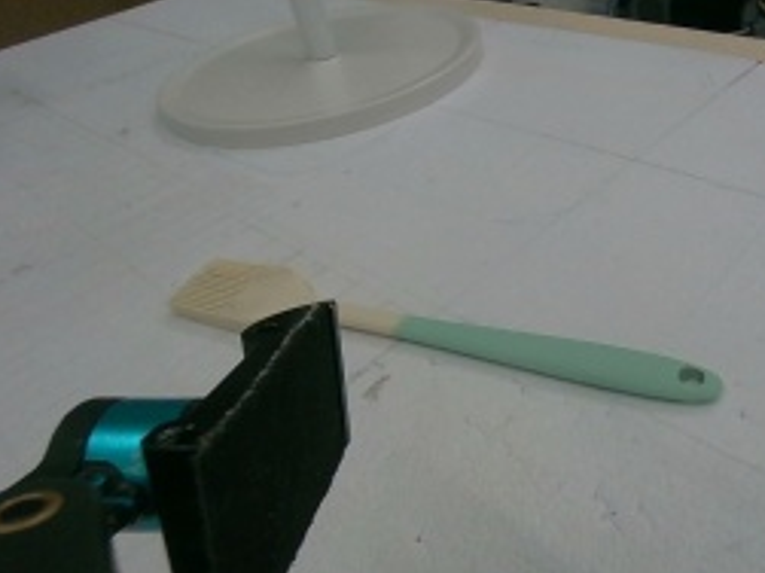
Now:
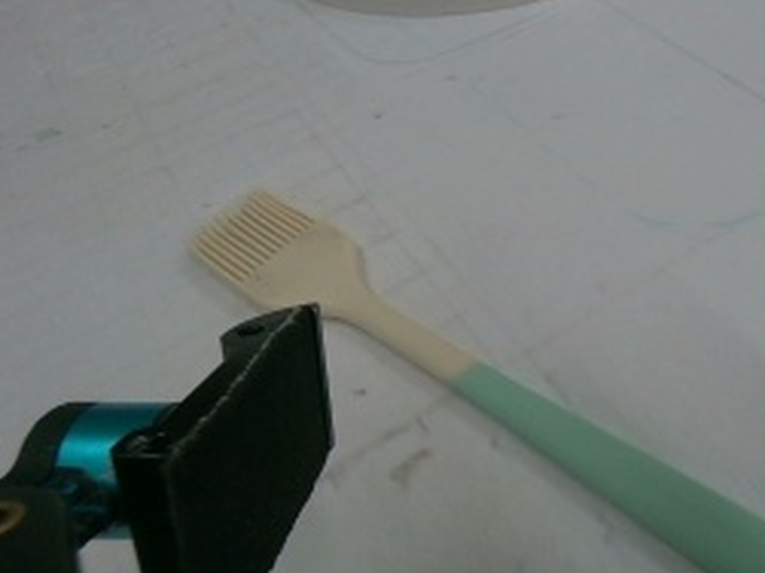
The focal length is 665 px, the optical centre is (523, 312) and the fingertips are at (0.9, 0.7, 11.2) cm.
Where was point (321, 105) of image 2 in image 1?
[249, 207]
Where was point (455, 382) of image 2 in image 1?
[397, 333]
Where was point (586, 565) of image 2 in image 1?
[512, 407]
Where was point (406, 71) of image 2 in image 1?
[310, 175]
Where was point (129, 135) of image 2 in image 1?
[94, 255]
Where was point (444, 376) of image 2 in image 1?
[388, 331]
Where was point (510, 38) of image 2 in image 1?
[384, 142]
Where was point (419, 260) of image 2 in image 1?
[351, 278]
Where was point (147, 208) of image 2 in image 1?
[125, 293]
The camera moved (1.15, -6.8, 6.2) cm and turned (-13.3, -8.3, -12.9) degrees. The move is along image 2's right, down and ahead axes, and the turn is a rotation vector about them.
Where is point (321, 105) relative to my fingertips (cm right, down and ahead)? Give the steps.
In image 1: (249, 207)
Lens distortion: small
With the camera's turn undone = (249, 207) rotated by (13.3, 8.3, 12.9) degrees = (388, -2)
Shift in y = -2 - 105 = -107 px
Pixels from centre = -2 - 312 = -314 px
Depth = (focal length * move down - pixels from centre * move ahead) / shift = (665 * (-6.8) - (-314) * 6.2) / (-107) = (-4522 - (-1946.8)) / (-107) = -2575.2 / (-107) = 24.1 cm
Right of the camera = (x - centre x) * depth / focal length = (321 - 523) * 24.1 / 665 = -7.3 cm
Down from the camera = (y - centre y) * depth / focal length = (105 - 312) * 24.1 / 665 = -7.5 cm
Offset = (right, down, depth) - fingertips = (-7.3, -7.5, 24.1) - (0.9, 0.7, 11.2) = (-8.2, -8.2, 12.9) cm
If I closed now, would that point be between the fingertips? no
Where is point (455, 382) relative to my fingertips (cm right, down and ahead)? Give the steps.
In image 1: (397, 333)
Lens distortion: small
With the camera's turn undone = (397, 333) rotated by (13.3, 8.3, 12.9) degrees = (509, 160)
Shift in y = 160 - 382 = -222 px
Pixels from centre = 160 - 312 = -152 px
Depth = (focal length * move down - pixels from centre * move ahead) / shift = (665 * (-6.8) - (-152) * 6.2) / (-222) = (-4522 - (-942.4)) / (-222) = -3579.6 / (-222) = 16.1 cm
Right of the camera = (x - centre x) * depth / focal length = (455 - 523) * 16.1 / 665 = -1.6 cm
Down from the camera = (y - centre y) * depth / focal length = (382 - 312) * 16.1 / 665 = 1.7 cm
Offset = (right, down, depth) - fingertips = (-1.6, 1.7, 16.1) - (0.9, 0.7, 11.2) = (-2.5, 1.0, 4.9) cm
If I closed now, would that point be between the fingertips? no
